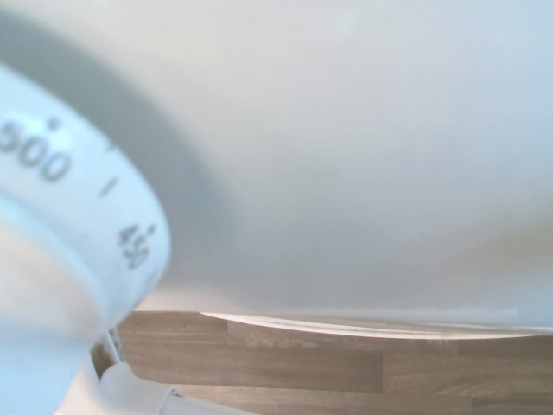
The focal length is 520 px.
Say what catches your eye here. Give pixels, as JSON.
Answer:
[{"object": "blurred temperature knob", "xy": [60, 251]}]

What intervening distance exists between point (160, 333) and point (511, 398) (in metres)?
0.612

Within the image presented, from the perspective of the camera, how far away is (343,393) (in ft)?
2.967

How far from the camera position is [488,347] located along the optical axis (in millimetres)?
907

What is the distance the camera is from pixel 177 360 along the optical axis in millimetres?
925

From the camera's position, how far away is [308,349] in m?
0.918

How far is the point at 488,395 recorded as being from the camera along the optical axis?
35.25 inches

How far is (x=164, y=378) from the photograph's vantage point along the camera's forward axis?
3.023 feet

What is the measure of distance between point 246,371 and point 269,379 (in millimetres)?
41

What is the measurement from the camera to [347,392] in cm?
90.4

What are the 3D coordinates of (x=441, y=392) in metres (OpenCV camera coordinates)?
(0.278, 0.322, 0.899)

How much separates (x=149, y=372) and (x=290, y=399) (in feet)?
0.821

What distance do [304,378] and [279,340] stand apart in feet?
0.251

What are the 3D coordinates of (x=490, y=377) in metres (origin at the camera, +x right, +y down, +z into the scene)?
(0.362, 0.298, 0.900)

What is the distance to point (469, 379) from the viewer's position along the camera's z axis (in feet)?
2.954
